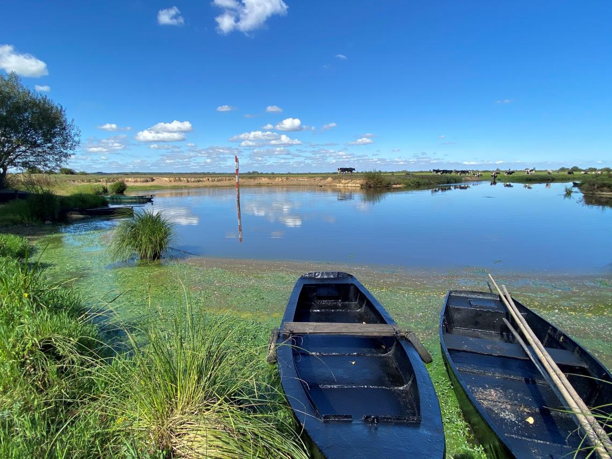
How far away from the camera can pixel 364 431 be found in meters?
2.47

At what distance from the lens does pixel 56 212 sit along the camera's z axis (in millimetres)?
16688

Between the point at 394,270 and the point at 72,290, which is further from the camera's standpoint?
the point at 394,270

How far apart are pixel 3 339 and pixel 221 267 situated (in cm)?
681

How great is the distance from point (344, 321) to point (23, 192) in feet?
75.3

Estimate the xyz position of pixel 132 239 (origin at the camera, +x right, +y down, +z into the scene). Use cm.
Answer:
(-534, 31, 975)

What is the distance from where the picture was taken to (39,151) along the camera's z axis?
19.7 meters

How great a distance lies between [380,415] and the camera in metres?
3.01

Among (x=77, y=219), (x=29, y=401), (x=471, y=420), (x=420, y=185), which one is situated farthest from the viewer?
(x=420, y=185)

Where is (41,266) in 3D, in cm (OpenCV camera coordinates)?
(-699, 96, 834)

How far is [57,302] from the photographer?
3.80 metres

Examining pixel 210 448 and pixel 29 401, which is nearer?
pixel 210 448

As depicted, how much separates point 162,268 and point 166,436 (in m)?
7.85

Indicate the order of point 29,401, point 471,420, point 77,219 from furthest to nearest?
point 77,219
point 471,420
point 29,401

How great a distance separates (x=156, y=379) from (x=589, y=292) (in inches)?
370

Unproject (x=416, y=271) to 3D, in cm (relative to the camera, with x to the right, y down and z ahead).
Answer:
(327, 126, 938)

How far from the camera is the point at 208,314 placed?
5.88m

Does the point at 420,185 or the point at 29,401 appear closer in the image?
the point at 29,401

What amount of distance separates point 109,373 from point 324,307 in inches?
149

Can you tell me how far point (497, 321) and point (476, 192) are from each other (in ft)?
135

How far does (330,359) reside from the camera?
414 cm

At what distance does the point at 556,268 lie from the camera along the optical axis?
31.9 feet

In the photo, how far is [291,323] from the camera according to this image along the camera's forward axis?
4027 mm
